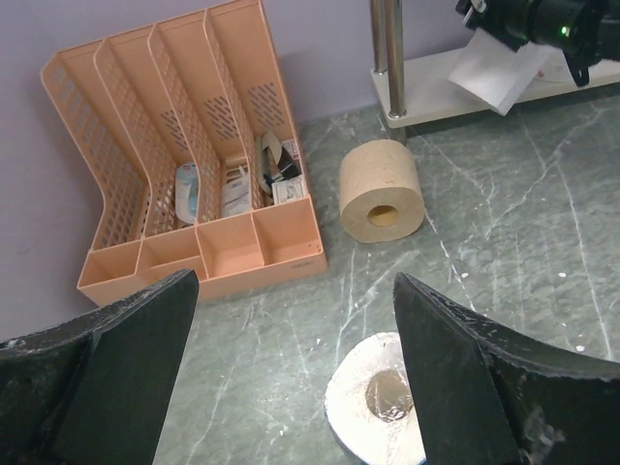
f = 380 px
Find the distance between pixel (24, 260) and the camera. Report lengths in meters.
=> About 0.471 m.
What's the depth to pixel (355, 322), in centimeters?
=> The camera is 47.7 cm from pixel (355, 322).
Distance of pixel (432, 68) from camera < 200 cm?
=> yes
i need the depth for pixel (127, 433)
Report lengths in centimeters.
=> It's 9.9 cm away.
